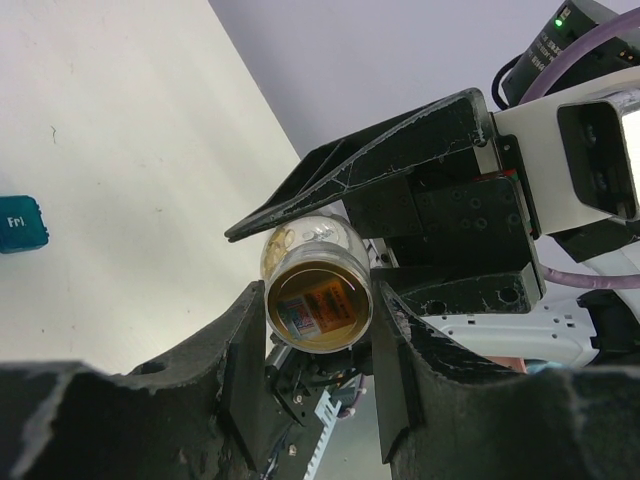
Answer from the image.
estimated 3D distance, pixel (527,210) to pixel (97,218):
343 mm.
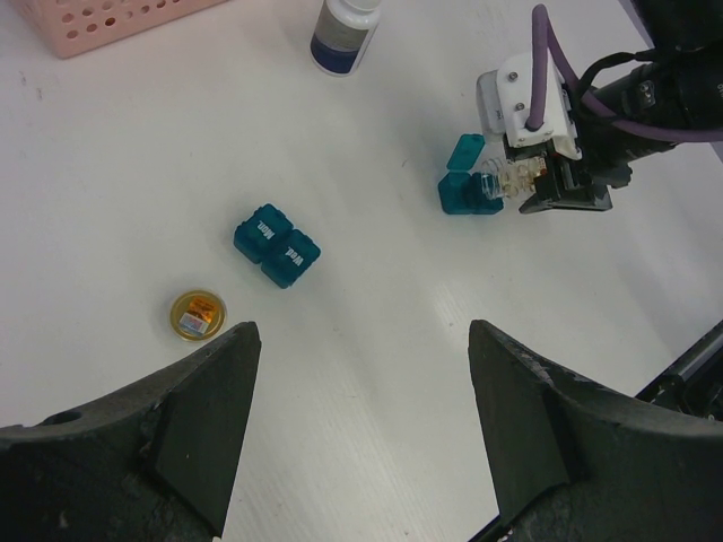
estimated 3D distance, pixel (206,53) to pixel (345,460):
358 mm.
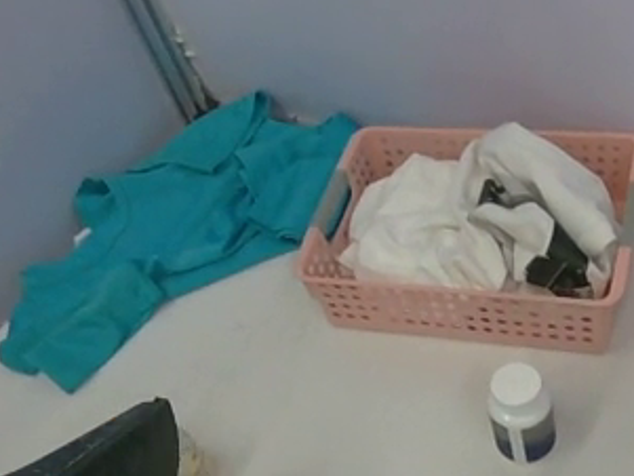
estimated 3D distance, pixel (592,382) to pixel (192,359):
390 mm.
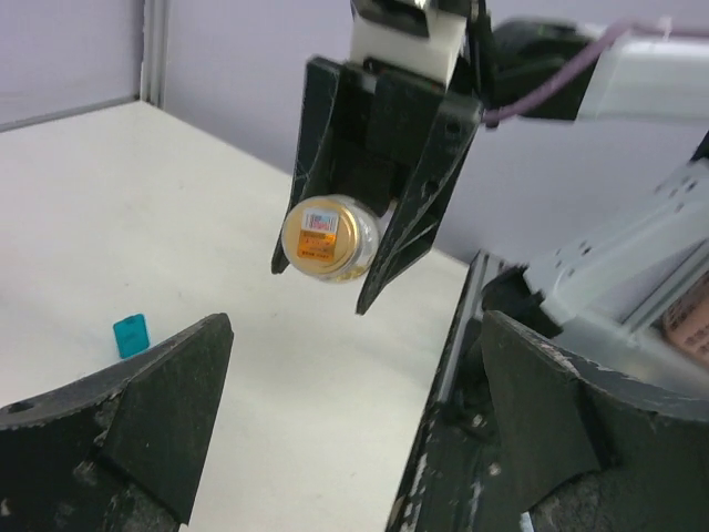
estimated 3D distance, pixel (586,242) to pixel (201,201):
518 mm.
